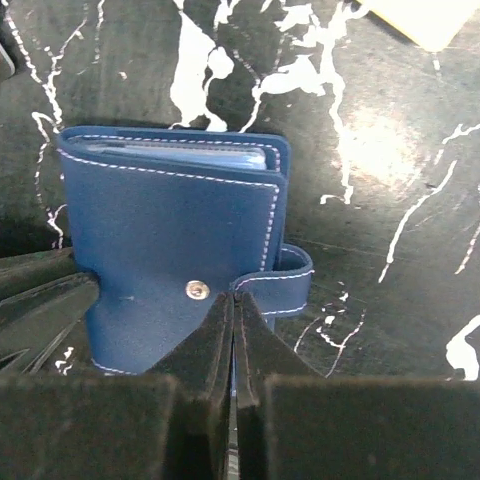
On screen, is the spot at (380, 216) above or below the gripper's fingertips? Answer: above
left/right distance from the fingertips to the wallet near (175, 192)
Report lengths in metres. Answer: 0.018 metres to the left
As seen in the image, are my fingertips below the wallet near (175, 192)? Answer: yes
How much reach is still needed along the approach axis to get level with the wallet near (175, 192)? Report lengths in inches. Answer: approx. 0.8 inches
